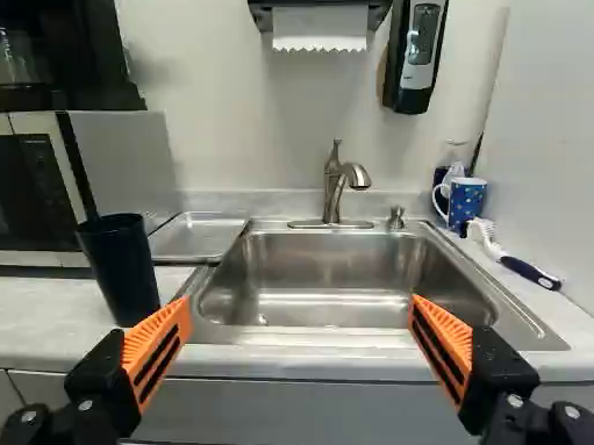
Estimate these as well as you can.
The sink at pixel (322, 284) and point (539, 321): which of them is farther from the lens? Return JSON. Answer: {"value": "sink at pixel (322, 284)"}
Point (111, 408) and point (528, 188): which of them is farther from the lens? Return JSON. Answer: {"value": "point (528, 188)"}
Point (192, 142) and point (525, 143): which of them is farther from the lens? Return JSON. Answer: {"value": "point (192, 142)"}
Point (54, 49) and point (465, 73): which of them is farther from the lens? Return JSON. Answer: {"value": "point (465, 73)"}
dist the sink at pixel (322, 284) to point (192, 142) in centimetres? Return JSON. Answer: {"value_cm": 60.3}
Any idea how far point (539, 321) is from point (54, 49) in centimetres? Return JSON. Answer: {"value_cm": 107.2}
